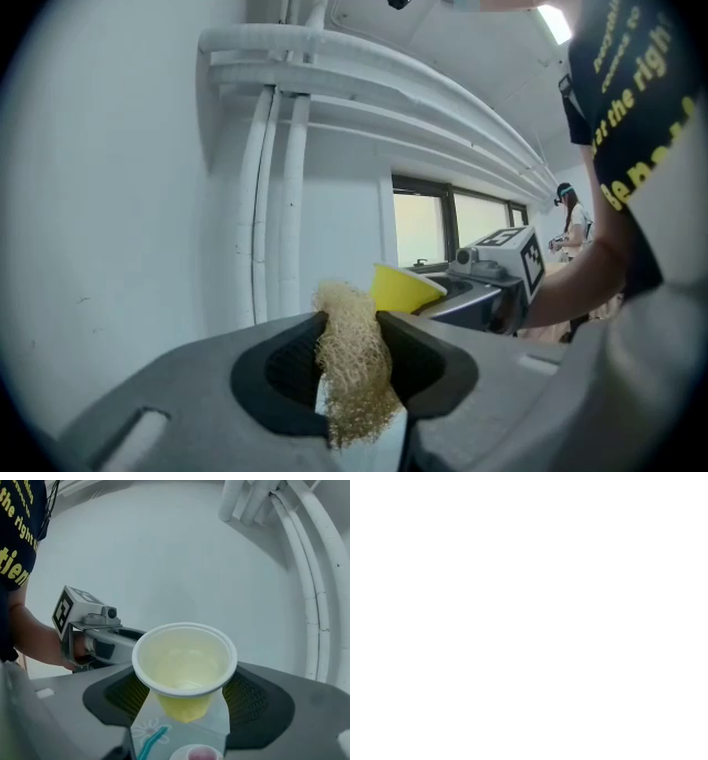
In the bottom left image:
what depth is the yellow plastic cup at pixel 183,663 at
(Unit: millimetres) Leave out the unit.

112

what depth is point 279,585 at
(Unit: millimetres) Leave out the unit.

657

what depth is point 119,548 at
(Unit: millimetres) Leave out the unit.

808

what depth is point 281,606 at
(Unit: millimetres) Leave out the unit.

648

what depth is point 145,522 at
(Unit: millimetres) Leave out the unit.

808

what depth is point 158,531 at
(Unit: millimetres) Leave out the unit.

787

